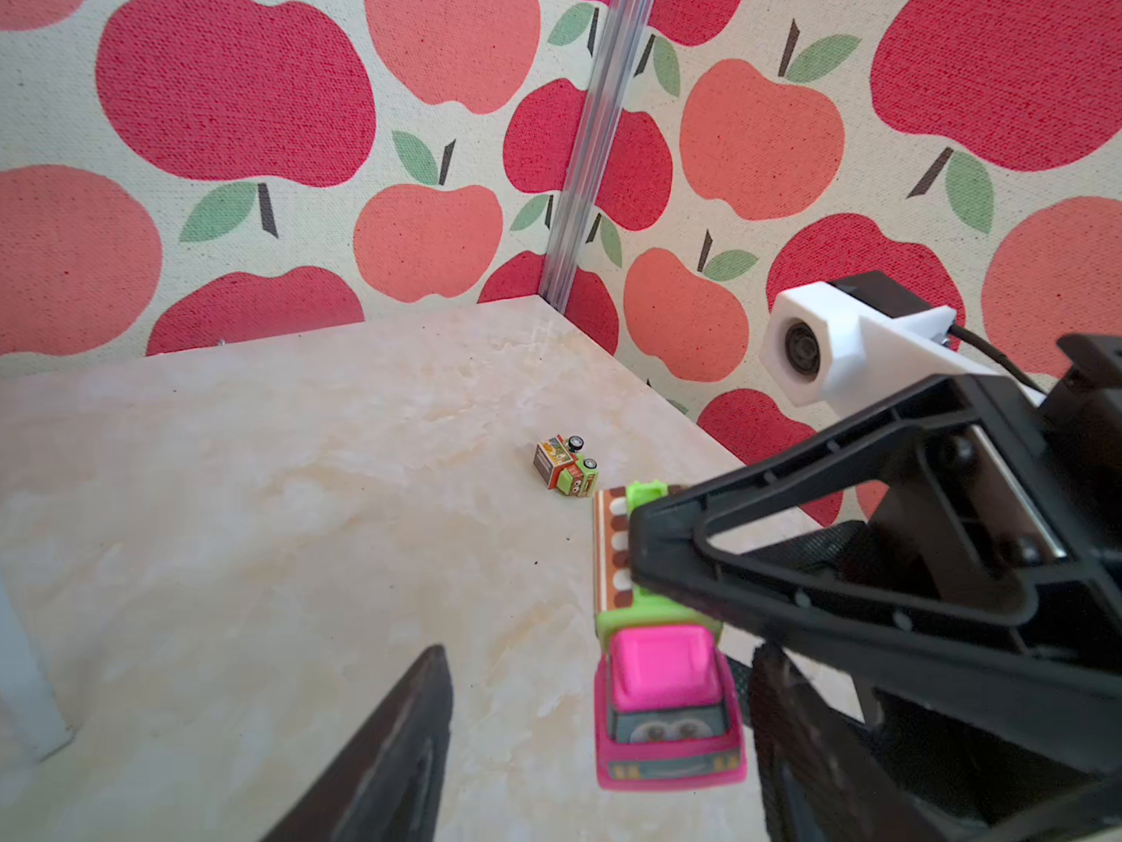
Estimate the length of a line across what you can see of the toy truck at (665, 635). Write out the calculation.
Real size ~ 2.4 cm
Edge pixels: (598, 638), (719, 634)
Apparent size = sqrt((719 - 598)**2 + (638 - 634)**2) = 121 px
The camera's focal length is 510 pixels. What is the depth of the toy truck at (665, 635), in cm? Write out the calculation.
Depth = focal length * real size / apparent size = 510 * 2.4 / 121 = 10.1 cm
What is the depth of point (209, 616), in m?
0.28
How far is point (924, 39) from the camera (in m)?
0.44
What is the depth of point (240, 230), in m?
0.44
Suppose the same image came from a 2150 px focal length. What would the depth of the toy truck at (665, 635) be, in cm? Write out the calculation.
Depth = focal length * real size / apparent size = 2150 * 2.4 / 121 = 42.6 cm
